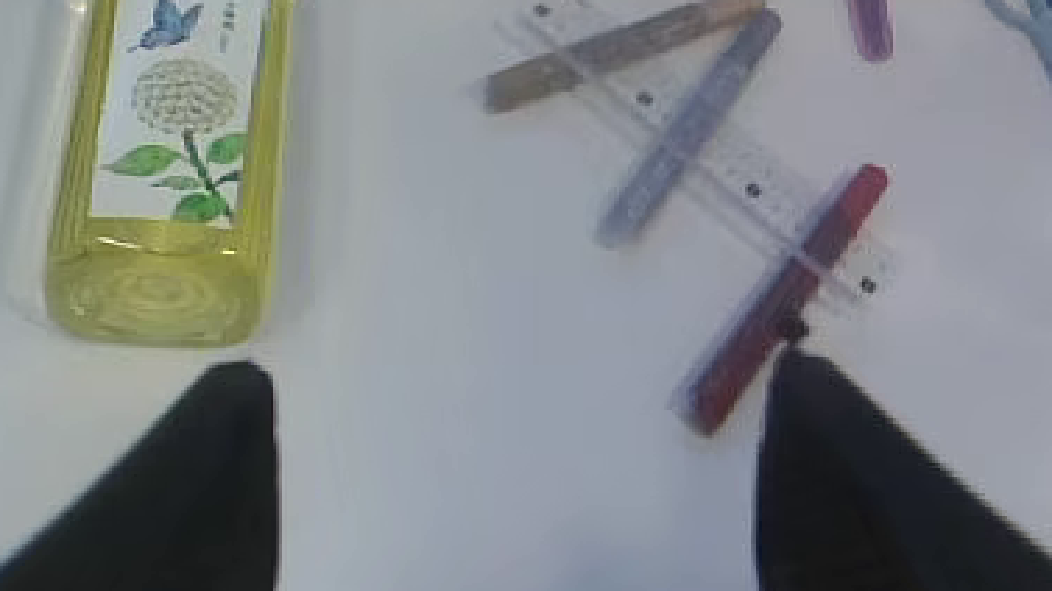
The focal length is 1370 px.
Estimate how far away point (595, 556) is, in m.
0.402
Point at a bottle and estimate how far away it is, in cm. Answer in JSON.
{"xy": [163, 241], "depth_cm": 35.8}
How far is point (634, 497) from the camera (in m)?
0.415
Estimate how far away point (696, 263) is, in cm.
46.8
